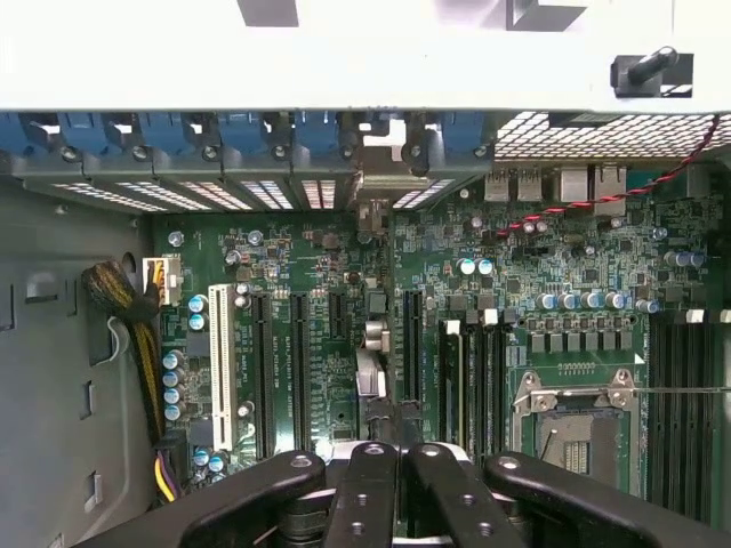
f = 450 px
[request] Estimate how far from the lens the spot at pixel (504, 70) is. In m, please.
[reply] 0.096
[request] What distance is the CPU socket at (577, 417) from the camera at? In m, please.
[reply] 0.255
[request] From the spot at pixel (688, 497), how far is the CPU socket at (577, 417)? In m, please.
[reply] 0.086
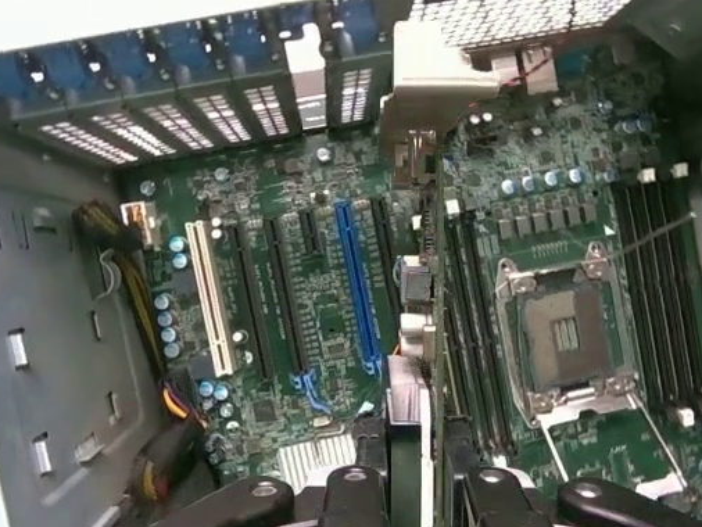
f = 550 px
[request] Estimate how far from the lens the square silver processor socket at (561, 341) is. In m, please.
[reply] 0.318
[request] What distance is the green motherboard at (283, 307) from the camera at? In m, please.
[reply] 0.308
[request] From the square silver processor socket at (561, 341), how far is the green motherboard at (283, 307)? In m, please.
[reply] 0.164
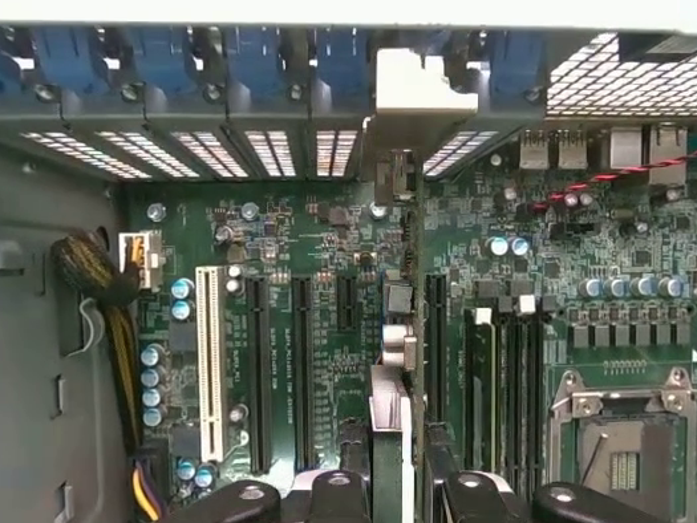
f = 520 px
[request] Estimate how far from the lens the spot at pixel (92, 82) is. In m, please.
[reply] 0.122
[request] What distance is the empty processor socket at (628, 442) from the camera at? In m, please.
[reply] 0.247
[request] From the spot at pixel (60, 436), how far is the empty processor socket at (628, 442)? In m, please.
[reply] 0.248
